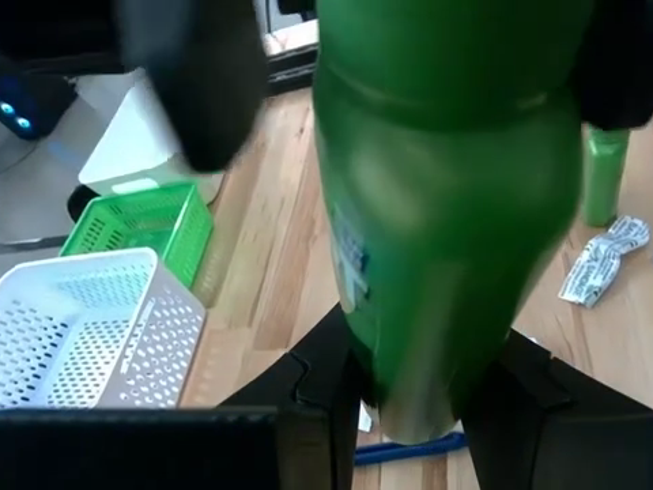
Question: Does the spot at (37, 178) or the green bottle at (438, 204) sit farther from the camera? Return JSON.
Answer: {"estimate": "spot at (37, 178)"}

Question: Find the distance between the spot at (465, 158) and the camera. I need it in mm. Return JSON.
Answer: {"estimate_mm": 41}

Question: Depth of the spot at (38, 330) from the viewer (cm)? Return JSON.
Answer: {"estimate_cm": 46.5}

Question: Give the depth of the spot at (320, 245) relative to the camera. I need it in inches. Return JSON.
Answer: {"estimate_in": 16.9}

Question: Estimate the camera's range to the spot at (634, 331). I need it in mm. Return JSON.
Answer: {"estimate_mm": 272}

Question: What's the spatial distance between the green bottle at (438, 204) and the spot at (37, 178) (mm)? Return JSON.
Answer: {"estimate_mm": 3349}

